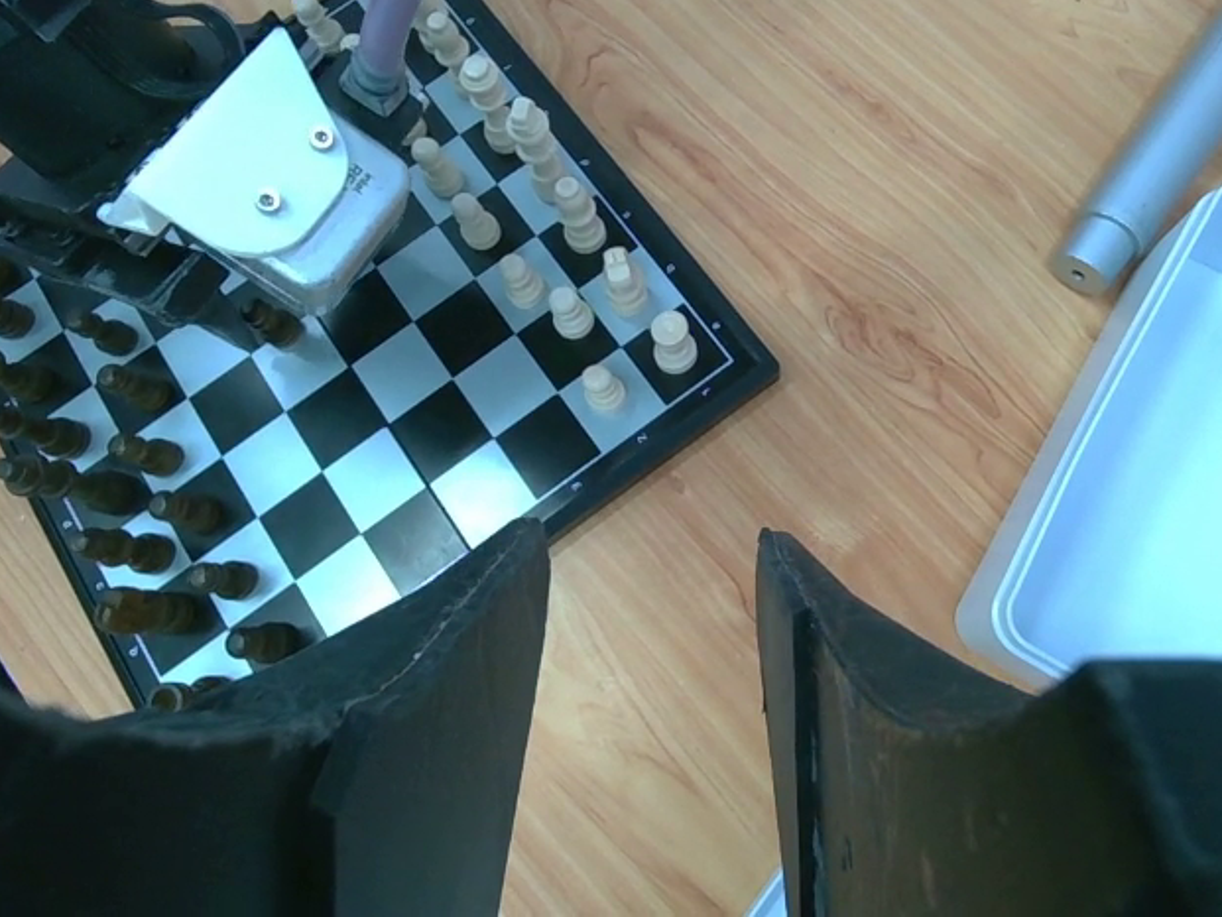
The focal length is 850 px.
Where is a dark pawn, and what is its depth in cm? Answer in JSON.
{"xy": [115, 337], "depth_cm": 35.6}
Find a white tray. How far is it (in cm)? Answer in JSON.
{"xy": [1203, 534], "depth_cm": 32.4}
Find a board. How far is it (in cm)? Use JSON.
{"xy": [404, 433], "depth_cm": 34.3}
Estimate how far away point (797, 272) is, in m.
0.365
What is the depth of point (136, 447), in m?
0.330
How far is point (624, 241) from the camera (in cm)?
35.6
